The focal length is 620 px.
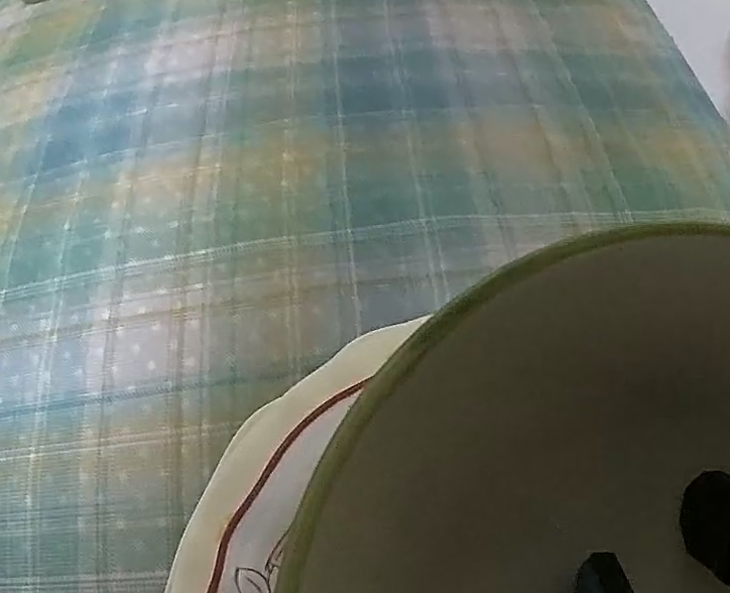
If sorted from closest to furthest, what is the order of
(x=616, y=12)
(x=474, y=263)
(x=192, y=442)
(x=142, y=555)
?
(x=142, y=555) → (x=192, y=442) → (x=474, y=263) → (x=616, y=12)

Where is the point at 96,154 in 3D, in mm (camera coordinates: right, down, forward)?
(-141, -78, 299)

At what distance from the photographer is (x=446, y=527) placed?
9.7 centimetres

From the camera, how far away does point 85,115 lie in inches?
12.55

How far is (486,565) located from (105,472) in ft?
0.52

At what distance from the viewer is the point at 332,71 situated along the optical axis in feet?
1.05

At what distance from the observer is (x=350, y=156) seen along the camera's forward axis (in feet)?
0.93

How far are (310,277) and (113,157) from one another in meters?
0.14

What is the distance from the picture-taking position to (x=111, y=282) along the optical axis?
0.833ft

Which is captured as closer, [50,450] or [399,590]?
[399,590]

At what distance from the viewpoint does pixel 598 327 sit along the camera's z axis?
0.09 metres

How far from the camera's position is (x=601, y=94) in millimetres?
305

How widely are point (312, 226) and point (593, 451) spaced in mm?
175

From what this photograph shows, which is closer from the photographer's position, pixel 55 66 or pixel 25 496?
pixel 25 496

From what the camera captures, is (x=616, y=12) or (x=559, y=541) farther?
(x=616, y=12)

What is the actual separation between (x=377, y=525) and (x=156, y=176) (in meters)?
0.24

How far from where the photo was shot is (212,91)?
31.8 centimetres

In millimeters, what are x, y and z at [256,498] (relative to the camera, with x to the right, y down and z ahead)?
(-28, 49, 147)

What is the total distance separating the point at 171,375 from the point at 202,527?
0.09 metres

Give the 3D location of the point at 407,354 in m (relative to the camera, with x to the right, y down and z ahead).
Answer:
(0.005, 0.007, 0.079)

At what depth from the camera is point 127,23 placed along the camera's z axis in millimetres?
371

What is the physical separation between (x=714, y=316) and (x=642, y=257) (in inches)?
0.80

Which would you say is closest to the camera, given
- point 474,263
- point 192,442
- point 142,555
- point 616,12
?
point 142,555
